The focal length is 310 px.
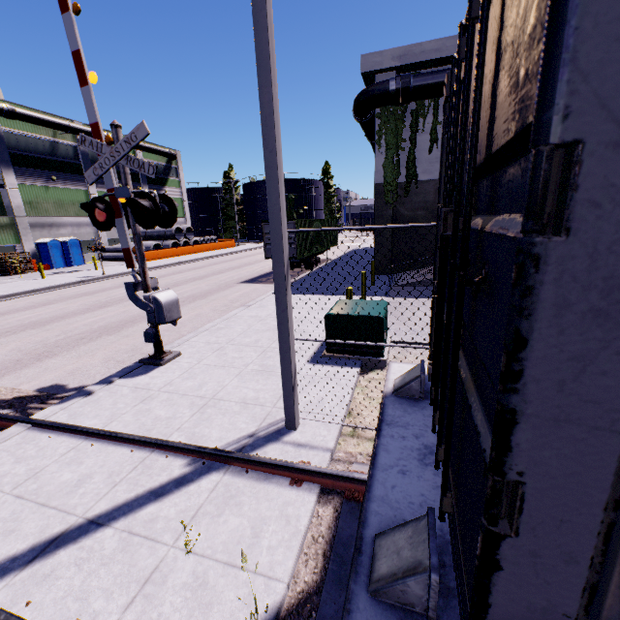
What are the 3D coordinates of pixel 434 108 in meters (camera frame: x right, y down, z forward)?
(6.12, -9.88, 15.24)

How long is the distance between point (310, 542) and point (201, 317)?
1006 centimetres

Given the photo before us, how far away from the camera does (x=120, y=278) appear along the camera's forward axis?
2331 cm

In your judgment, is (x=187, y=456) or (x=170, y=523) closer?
(x=170, y=523)

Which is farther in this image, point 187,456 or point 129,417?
point 129,417

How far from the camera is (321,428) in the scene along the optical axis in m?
4.79

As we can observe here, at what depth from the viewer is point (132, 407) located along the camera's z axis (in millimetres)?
5629

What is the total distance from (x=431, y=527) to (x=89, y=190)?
4505 cm

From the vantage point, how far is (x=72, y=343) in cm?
989

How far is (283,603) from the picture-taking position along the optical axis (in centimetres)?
267

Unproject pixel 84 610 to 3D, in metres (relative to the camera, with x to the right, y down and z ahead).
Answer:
(-1.91, 2.55, 2.62)

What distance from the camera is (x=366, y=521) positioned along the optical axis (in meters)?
1.69

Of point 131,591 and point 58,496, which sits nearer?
point 131,591

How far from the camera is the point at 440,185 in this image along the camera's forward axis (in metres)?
2.76

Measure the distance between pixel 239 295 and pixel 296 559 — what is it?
13.3m

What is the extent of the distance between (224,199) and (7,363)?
218ft

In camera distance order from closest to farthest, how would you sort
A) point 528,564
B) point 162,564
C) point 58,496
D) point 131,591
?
point 528,564 → point 131,591 → point 162,564 → point 58,496

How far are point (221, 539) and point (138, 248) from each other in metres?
5.97

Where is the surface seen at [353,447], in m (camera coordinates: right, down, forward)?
(0.64, 2.02, 4.57)

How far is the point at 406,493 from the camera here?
185 cm

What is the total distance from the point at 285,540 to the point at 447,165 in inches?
144

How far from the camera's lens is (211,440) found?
4652 millimetres

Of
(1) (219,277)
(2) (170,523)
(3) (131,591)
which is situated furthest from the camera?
(1) (219,277)
